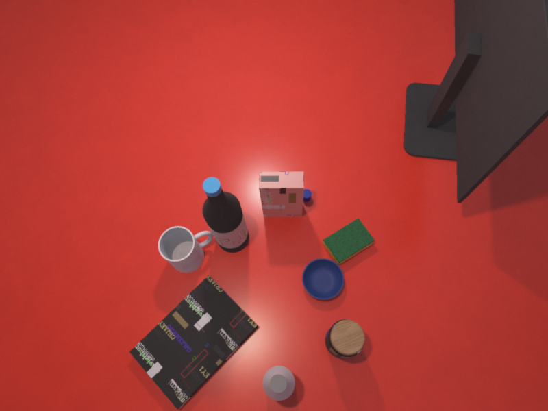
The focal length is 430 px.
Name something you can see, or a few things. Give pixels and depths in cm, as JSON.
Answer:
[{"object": "monitor", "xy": [483, 90], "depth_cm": 80.4}, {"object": "mug", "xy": [181, 246], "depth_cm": 100.3}, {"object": "box", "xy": [281, 193], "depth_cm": 89.3}, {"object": "sponge", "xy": [348, 241], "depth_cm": 96.9}]

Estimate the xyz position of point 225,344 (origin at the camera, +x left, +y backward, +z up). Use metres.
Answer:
(0.103, -0.898, -0.291)

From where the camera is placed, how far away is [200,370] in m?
0.880

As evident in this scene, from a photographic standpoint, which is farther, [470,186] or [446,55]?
[446,55]

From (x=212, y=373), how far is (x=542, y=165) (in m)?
0.919

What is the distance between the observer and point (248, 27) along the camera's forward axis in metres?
1.243

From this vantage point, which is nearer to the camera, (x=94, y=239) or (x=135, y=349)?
(x=135, y=349)

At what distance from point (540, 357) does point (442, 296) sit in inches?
8.83

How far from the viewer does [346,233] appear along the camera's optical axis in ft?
3.200

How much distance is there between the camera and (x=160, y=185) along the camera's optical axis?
1.068 metres

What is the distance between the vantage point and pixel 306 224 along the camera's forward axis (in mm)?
1017

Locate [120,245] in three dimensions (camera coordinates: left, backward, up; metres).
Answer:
(0.362, -1.014, -0.095)

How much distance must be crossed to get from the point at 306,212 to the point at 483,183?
43.7cm

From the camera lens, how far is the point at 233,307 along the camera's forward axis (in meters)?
0.925

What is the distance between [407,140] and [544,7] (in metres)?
0.483

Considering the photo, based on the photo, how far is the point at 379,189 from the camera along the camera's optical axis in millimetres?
1043

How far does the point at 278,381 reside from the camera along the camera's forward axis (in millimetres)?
746
